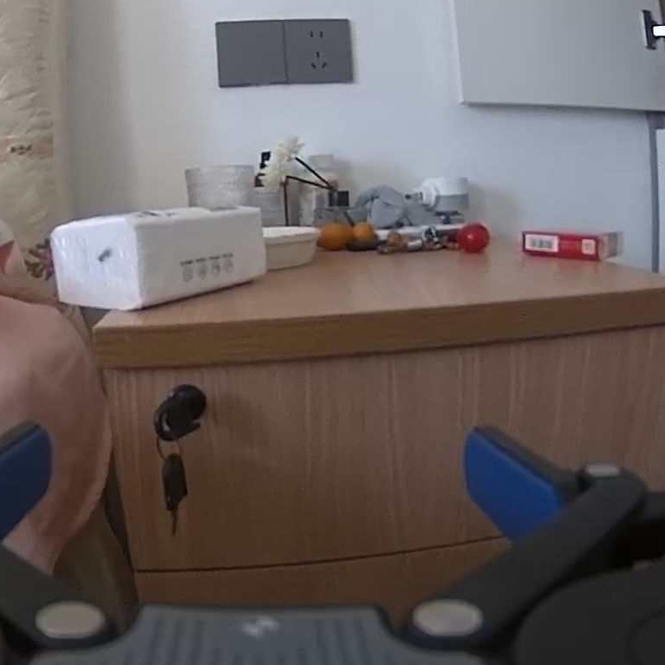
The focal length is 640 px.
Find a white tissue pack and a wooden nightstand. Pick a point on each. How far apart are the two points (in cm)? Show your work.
White tissue pack: at (158, 256), depth: about 40.0 cm
Wooden nightstand: at (392, 303), depth: about 37.9 cm
Gap across the image: about 14.6 cm
Depth gap = 40.0 - 37.9 = 2.1 cm
Straight-line distance = sqrt(gap across the image^2 + depth gap^2) = sqrt(14.6^2 + 2.1^2) = 14.8 cm
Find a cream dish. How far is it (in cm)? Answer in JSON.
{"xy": [292, 247], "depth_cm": 56.6}
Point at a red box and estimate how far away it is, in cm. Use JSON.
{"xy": [570, 244], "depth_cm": 51.9}
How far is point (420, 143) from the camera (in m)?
0.81
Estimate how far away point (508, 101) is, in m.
0.78
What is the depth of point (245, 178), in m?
0.69
